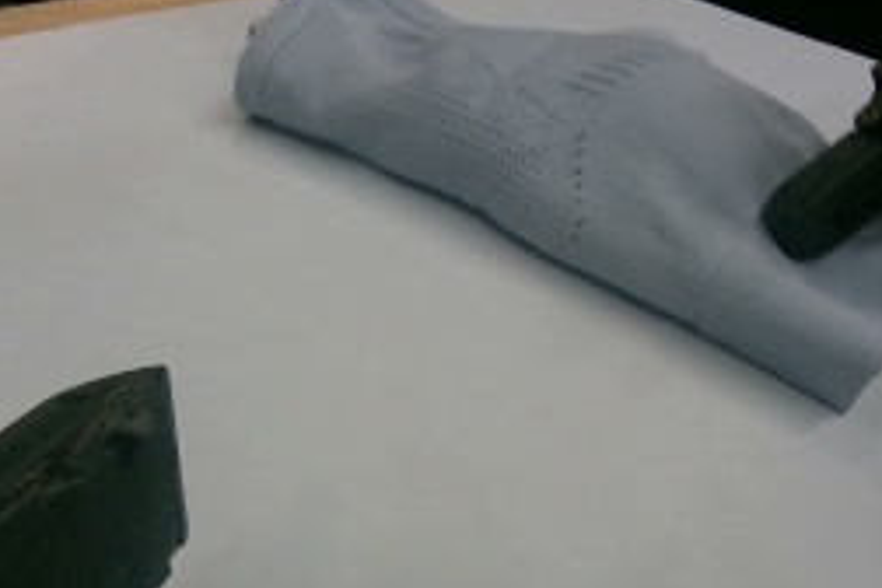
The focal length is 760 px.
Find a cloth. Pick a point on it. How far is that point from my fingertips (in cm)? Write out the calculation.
Where the fingertips would meet: at (548, 422), depth ≈ 11.4 cm
Cloth: at (565, 145), depth ≈ 26.9 cm
Ahead = object depth − fingertip depth = 26.9 − 11.4 = 15.5 cm
Right of the fingertips ≈ 1.9 cm
Down from the fingertips ≈ -8.8 cm
Distance = √(ahead² + right² + down²) = √(15.5² + 1.9² + (-8.8)²) = 17.9 cm
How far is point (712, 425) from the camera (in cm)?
22.8
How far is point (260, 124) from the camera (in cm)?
33.6
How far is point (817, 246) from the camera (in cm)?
24.6
